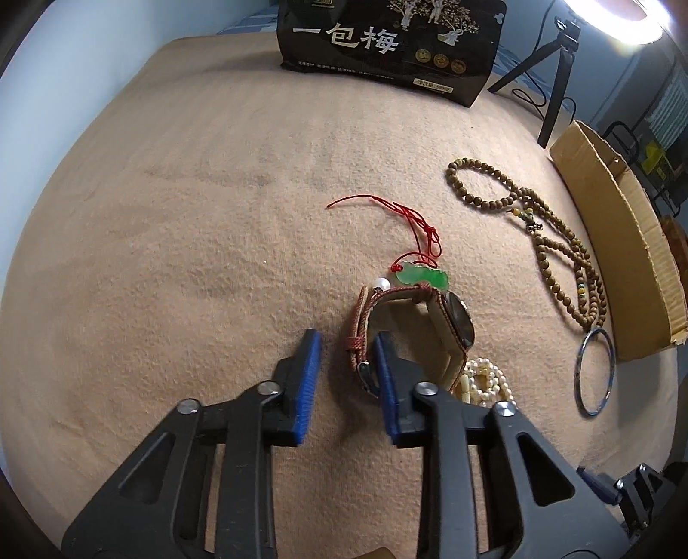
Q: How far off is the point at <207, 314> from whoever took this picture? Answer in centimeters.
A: 11.8
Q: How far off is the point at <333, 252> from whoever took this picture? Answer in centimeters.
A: 14.0
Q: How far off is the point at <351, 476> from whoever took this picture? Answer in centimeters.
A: 9.5
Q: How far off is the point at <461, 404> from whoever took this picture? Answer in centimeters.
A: 6.8
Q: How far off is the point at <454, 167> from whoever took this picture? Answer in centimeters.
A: 17.9
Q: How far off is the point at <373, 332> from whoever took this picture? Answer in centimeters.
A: 12.4
